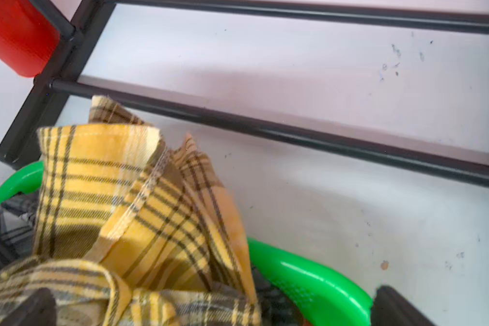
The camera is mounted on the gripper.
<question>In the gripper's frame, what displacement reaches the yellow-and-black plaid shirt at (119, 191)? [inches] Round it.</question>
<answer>3 inches left, then 2 inches down, then 4 inches forward.</answer>
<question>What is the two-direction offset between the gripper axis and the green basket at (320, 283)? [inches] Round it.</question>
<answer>3 inches right, then 4 inches down.</answer>
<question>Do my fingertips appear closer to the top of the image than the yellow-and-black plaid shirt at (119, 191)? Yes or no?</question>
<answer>No.</answer>
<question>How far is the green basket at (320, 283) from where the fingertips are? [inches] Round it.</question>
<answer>About 6 inches.</answer>
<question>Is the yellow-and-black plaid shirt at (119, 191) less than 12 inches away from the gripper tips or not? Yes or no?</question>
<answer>Yes.</answer>
